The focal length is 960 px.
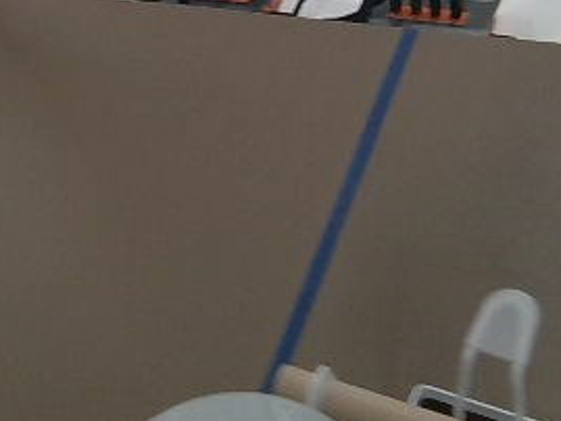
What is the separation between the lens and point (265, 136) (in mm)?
604

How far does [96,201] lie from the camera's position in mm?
607

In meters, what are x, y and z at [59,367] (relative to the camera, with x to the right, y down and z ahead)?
(-0.127, 0.091, 0.551)

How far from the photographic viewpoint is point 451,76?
0.597 meters

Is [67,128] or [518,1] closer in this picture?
[67,128]

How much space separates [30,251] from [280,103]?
184mm

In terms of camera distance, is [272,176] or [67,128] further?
[67,128]

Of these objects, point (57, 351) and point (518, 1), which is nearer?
point (57, 351)

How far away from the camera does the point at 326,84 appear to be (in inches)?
24.23

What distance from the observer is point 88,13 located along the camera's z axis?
0.697m

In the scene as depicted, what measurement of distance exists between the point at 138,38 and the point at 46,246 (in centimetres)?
17.0

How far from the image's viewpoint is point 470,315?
0.517 metres

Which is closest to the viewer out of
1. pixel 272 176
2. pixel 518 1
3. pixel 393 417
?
pixel 393 417

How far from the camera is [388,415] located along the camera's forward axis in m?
0.318

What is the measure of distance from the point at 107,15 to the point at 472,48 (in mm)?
262

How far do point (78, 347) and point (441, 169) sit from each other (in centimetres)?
23.3

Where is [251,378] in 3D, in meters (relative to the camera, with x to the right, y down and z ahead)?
(-0.016, 0.090, 0.523)

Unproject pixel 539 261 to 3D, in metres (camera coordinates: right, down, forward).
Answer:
(0.135, 0.026, 0.524)

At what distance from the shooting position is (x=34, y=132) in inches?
25.58

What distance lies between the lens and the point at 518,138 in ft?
1.853

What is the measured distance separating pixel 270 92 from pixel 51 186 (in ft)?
0.511

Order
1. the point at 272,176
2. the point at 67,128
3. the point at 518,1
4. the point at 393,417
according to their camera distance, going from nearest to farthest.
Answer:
the point at 393,417 < the point at 272,176 < the point at 67,128 < the point at 518,1

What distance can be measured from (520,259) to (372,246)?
7.9 centimetres
